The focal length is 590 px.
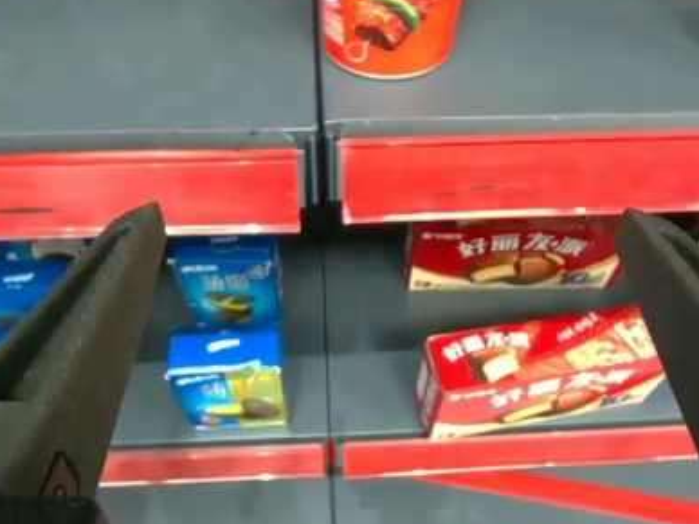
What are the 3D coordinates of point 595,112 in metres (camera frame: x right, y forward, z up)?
(0.123, 0.289, 0.075)

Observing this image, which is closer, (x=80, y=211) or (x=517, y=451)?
(x=80, y=211)

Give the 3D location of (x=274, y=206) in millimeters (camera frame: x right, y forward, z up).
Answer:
(-37, 289, 28)

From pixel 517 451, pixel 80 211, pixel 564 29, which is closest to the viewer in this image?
pixel 80 211

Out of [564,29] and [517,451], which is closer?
[564,29]

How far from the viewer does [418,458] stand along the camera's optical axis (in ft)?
2.111

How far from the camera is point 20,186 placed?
10.64 inches

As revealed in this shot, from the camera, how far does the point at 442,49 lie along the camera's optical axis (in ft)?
0.994

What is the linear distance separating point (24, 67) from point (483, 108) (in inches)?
9.26

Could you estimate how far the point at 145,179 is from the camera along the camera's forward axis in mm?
276

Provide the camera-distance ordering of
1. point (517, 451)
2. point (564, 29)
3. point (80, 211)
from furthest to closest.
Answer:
point (517, 451)
point (564, 29)
point (80, 211)

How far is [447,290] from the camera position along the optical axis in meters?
0.739

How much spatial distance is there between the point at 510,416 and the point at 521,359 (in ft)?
0.291

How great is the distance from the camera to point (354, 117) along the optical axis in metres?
0.287

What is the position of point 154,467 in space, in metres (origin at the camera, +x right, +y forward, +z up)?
(-0.204, 0.622, -0.215)

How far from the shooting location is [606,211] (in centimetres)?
31.4

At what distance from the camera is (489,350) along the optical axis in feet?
1.845

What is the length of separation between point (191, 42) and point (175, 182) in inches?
3.54

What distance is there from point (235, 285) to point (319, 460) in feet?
0.691

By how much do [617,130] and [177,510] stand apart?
2.758 ft

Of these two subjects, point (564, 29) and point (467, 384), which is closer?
point (564, 29)

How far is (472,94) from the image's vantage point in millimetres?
298

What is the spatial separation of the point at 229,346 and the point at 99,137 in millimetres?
299
